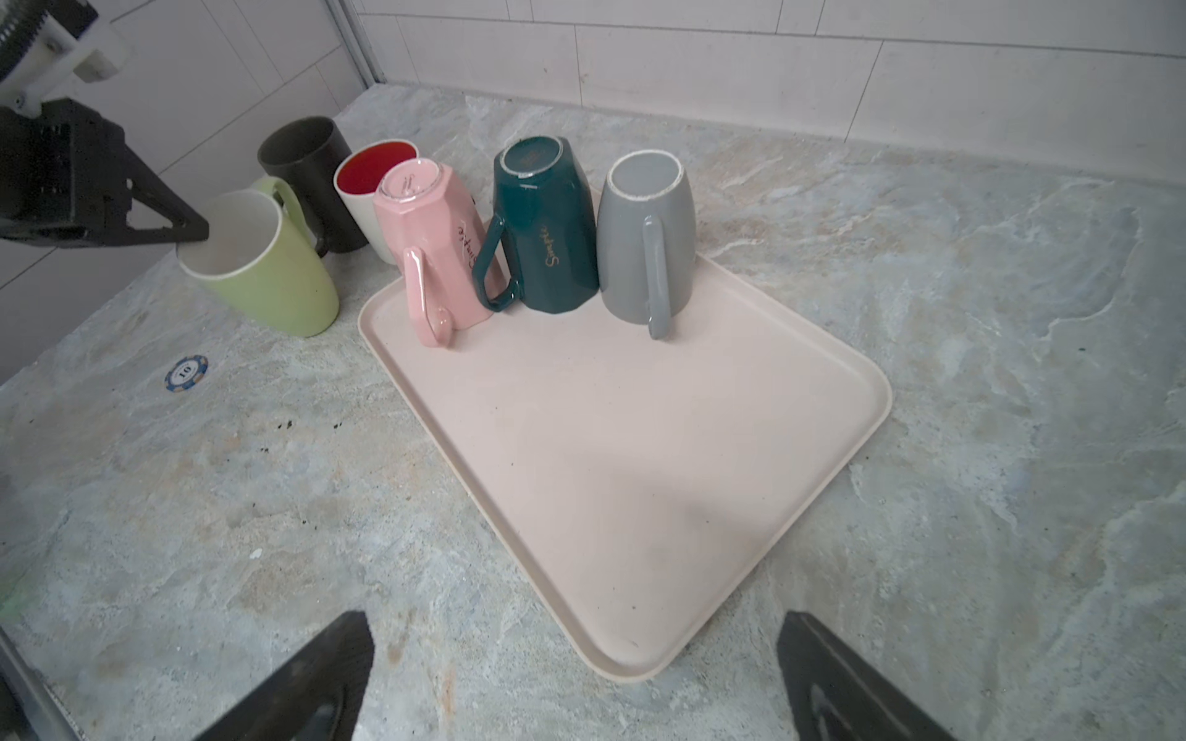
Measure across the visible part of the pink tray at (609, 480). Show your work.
Physical span ≈ 27.7 cm
Edge pixels: (479, 509), (778, 302)
Apparent span = √((778 − 479)² + (509 − 302)²) = 364 px
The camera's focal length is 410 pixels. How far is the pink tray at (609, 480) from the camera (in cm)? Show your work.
Depth = focal length × physical span / apparent span = 410 × 27.7 / 364 = 31.2 cm
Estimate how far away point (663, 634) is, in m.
0.242
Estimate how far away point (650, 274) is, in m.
0.291
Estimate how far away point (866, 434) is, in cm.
26.8
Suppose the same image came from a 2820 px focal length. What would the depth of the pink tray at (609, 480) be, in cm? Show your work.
Depth = focal length × physical span / apparent span = 2820 × 27.7 / 364 = 214.6 cm
